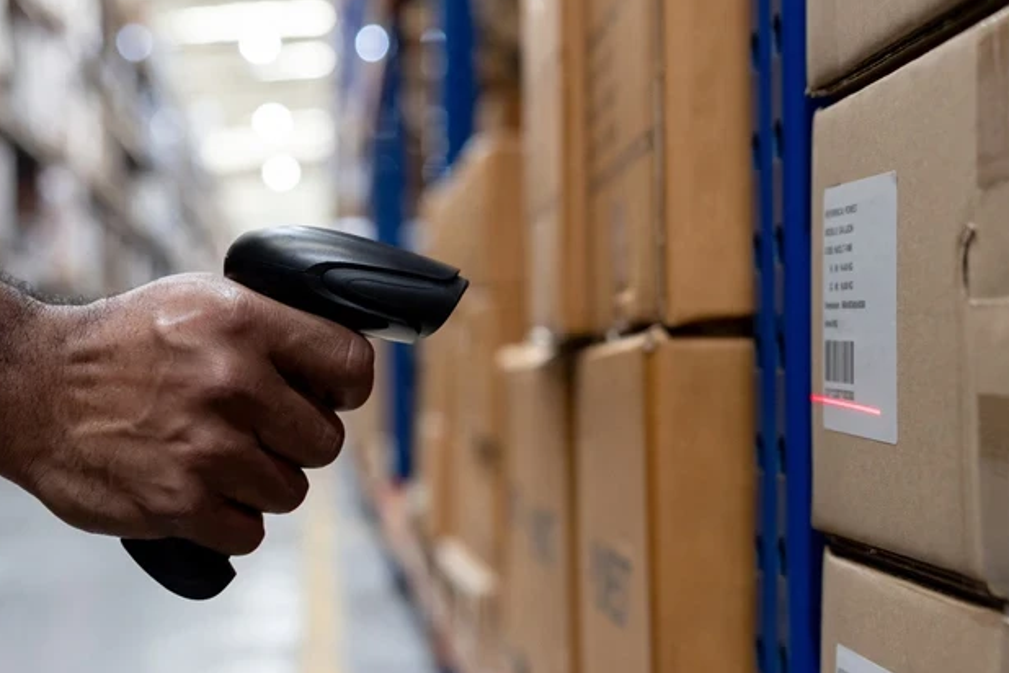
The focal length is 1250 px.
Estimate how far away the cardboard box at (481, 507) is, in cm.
259.2
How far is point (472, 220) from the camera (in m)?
2.385
